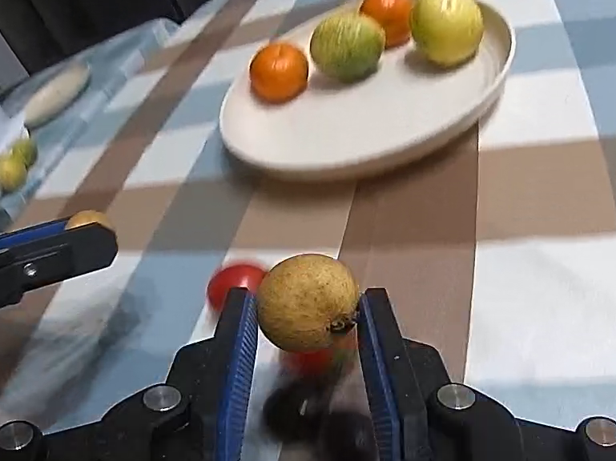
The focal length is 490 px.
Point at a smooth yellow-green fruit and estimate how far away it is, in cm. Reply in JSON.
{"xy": [444, 16], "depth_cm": 27.8}
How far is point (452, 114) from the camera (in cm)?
27.0
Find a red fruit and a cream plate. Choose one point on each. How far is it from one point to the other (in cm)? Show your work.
Red fruit: at (243, 273), depth: about 21.1 cm
Cream plate: at (386, 121), depth: about 29.0 cm
Offset in the image plane: about 10.7 cm
Depth offset = 29.0 - 21.1 = 7.9 cm
Distance = sqrt(offset in the image plane^2 + depth offset^2) = sqrt(10.7^2 + 7.9^2) = 13.3 cm
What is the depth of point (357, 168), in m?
0.241
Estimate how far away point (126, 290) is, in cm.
27.3
